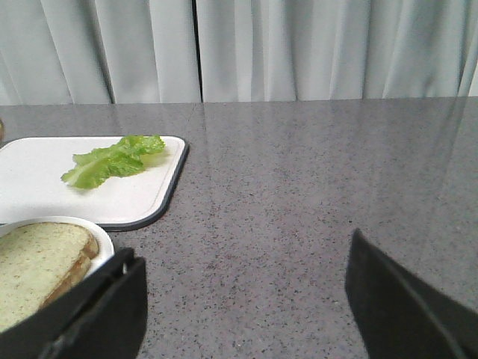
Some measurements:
Which direction, right or left, do you sweep the lettuce to get it closer to the gripper, as the camera sees it? right
Should a person facing the camera turn left to look at the lettuce? no
